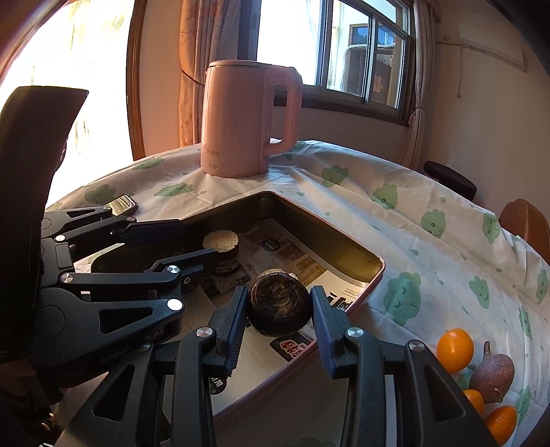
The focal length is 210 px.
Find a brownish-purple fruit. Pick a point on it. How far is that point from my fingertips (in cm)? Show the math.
Where the fingertips would meet: pixel (278, 295), depth ≈ 12.9 cm
Brownish-purple fruit: pixel (279, 308), depth ≈ 10.6 cm
Forward = object depth - fingertip depth = 10.6 - 12.9 = -2.3 cm
Right of the fingertips ≈ 0.0 cm
Down from the fingertips ≈ 0.1 cm
Straight-line distance = √(forward² + right² + down²) = √((-2.3)² + 0.0² + 0.1²) = 2.3 cm
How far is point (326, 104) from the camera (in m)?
1.16
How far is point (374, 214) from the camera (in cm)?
28.6
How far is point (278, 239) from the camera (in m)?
0.23
